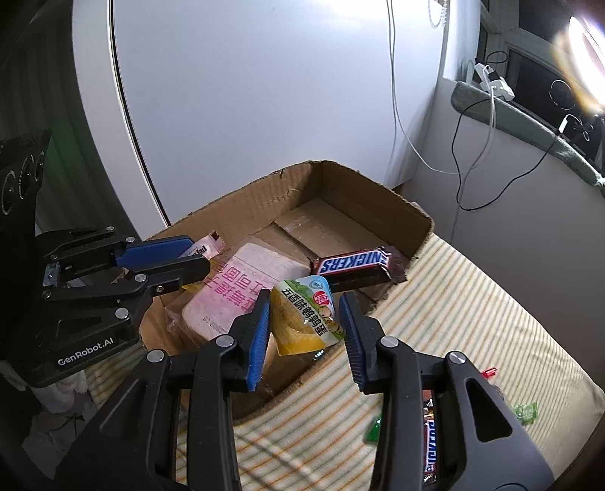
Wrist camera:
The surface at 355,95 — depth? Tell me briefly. 0.316m, roughly.
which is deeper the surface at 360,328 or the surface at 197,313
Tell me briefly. The surface at 197,313 is the more distant one.
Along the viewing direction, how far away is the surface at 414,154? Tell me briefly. 0.542m, roughly.
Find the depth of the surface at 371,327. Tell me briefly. Maybe 0.090m.
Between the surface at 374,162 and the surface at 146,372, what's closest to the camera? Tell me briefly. The surface at 146,372.
